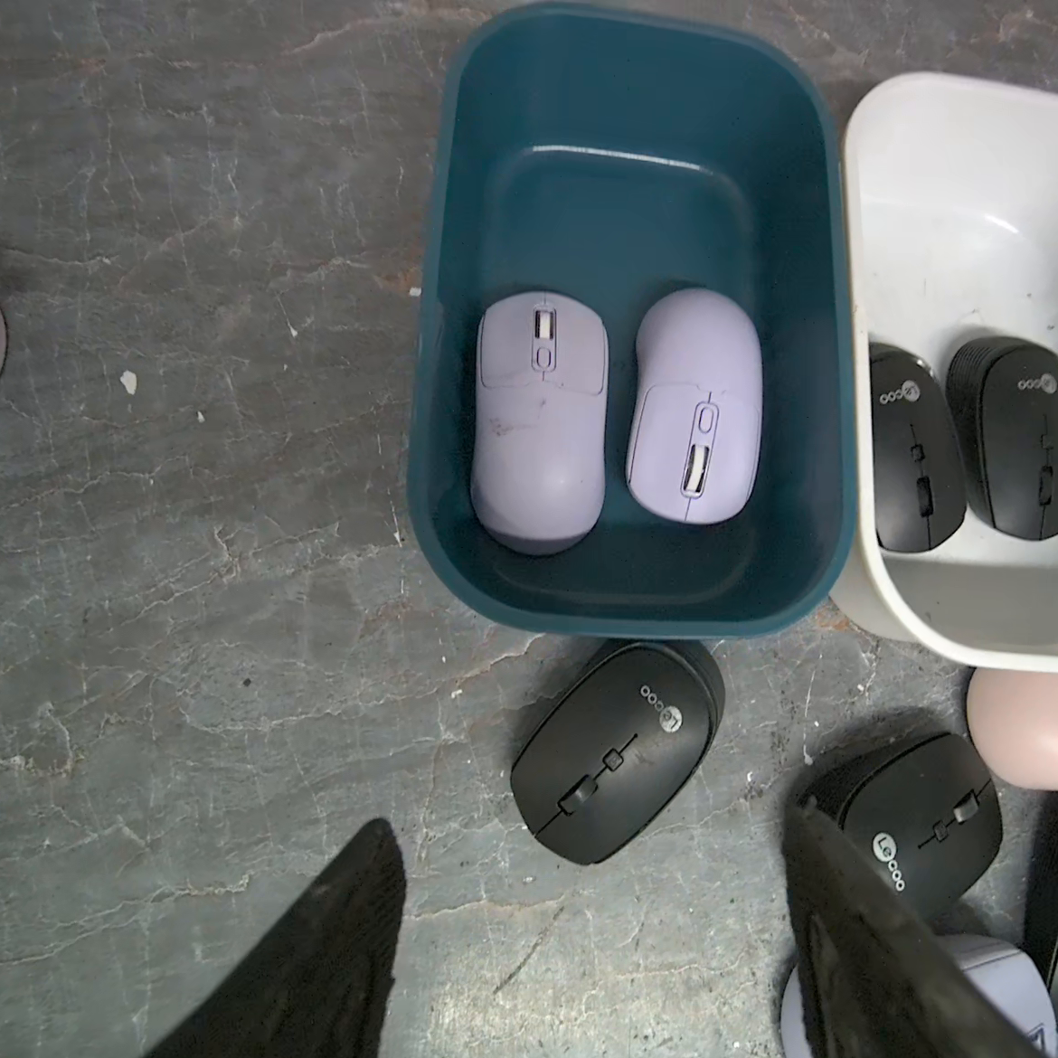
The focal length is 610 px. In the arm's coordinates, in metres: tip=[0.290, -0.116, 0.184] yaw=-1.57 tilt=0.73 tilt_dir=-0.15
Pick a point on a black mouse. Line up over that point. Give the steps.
Black mouse: pixel (618, 752)
Going straight down, the gripper lands at: (545, 758)
Offset right in the picture ≈ 0.027 m
Offset up in the picture ≈ 0.002 m
Picture right, in the arm's axes = (cos(yaw), sin(yaw)) = (cos(-1.57), sin(-1.57)) = (0.001, -1.000)
Picture up, in the arm's axes = (-sin(yaw), cos(yaw)) = (1.000, 0.001)
Move = offset right × picture right + offset up × picture up = 0.027 × (0.001, -1.000) + 0.002 × (1.000, 0.001) = (0.002, -0.027) m
Target = tip + move = (0.290, -0.116) + (0.002, -0.027) = (0.292, -0.143) m
Length of the move = √(0.002² + (-0.027)²) = 0.027 m
Already lined up (within 0.02 m)? 0.027 ≥ 0.02, so no
